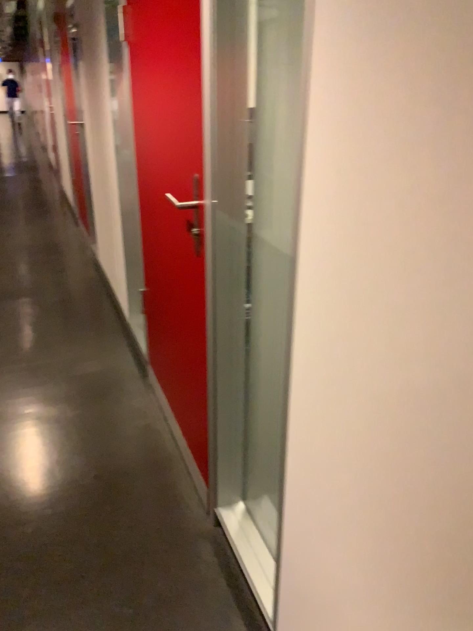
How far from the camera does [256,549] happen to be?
156 cm

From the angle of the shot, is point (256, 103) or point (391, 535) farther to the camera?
point (256, 103)

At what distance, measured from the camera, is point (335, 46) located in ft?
2.41

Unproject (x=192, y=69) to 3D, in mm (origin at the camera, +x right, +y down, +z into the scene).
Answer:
(-112, -618, 1357)

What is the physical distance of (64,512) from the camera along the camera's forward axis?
1.80 metres

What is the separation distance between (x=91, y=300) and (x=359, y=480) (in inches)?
118

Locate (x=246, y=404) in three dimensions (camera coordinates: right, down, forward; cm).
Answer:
(3, 28, 155)

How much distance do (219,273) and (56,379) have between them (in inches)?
60.5

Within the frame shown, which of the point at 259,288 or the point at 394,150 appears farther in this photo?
the point at 259,288

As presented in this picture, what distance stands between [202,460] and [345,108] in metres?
1.37

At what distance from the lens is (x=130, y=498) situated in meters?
1.87

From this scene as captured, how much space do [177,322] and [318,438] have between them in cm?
98

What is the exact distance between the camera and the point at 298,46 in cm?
99

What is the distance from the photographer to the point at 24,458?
81.2 inches

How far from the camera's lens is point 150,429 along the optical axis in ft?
7.39

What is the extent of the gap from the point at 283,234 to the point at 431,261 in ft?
2.15

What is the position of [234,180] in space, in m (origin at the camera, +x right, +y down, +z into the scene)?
(0.00, -0.32, 1.31)

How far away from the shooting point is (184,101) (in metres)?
1.44

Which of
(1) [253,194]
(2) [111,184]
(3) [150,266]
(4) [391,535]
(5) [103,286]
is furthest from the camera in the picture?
(5) [103,286]

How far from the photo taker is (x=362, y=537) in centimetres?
84

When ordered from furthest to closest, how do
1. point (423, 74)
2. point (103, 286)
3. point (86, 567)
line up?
point (103, 286)
point (86, 567)
point (423, 74)

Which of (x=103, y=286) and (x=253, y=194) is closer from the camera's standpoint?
(x=253, y=194)

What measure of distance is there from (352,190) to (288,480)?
24.8 inches
